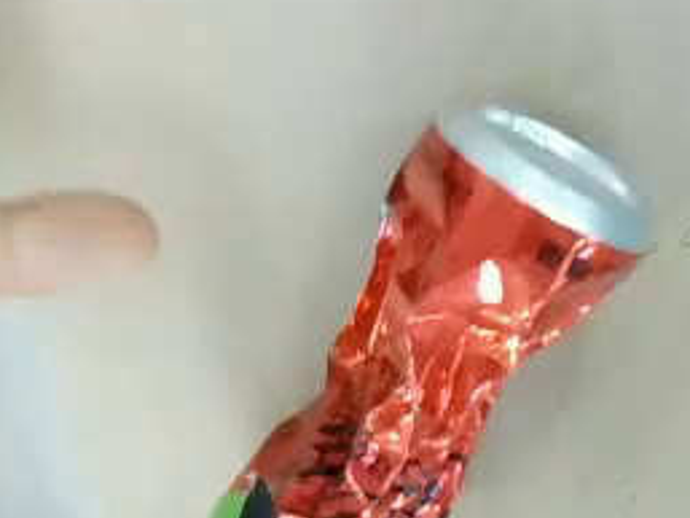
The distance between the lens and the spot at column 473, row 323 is 7.3 in.
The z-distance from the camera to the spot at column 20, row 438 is 57.6 in.
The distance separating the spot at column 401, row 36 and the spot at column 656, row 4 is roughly 2.3 in.
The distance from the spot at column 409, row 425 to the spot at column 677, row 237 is 3.1 in.
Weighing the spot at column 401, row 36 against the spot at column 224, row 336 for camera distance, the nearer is the spot at column 401, row 36.
